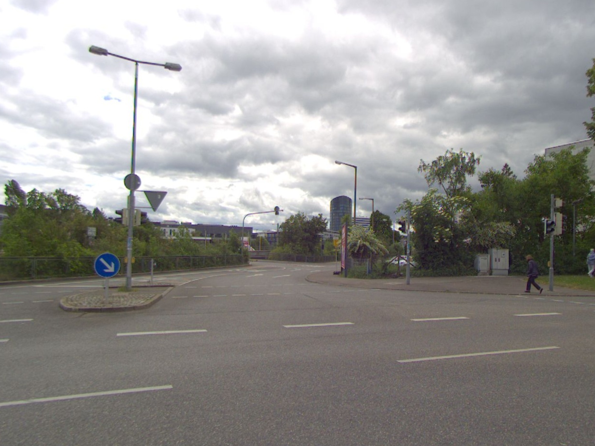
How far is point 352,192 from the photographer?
44.3m

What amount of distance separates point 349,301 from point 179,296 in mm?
5225

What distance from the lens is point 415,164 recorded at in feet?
90.1

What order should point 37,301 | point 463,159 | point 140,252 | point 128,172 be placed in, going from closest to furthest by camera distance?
1. point 37,301
2. point 128,172
3. point 463,159
4. point 140,252

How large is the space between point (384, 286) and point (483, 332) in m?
11.6

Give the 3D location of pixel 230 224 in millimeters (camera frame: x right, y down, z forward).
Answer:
(-7440, 248, 53403)

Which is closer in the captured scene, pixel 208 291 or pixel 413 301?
pixel 413 301

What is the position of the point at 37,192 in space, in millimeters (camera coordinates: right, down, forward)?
(-14738, -1665, 27441)

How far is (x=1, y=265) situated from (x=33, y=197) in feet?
15.8

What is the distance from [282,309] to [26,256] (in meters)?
18.1

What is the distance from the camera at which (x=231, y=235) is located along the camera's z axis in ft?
174

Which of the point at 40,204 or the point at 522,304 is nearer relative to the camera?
the point at 522,304

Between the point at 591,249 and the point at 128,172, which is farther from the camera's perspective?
the point at 591,249

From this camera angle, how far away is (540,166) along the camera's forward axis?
108 ft

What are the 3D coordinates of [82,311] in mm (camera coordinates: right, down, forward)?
(-4824, 1922, 10729)

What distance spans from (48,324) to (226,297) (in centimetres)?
584

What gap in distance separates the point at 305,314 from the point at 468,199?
18.7 m

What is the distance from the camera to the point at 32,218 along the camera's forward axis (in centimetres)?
2654

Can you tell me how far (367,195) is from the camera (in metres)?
67.9

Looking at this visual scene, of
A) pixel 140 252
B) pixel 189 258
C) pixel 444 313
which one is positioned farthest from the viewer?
pixel 189 258

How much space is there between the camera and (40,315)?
9.92 metres

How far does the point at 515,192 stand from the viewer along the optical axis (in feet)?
88.6

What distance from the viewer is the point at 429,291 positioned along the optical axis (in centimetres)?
1738
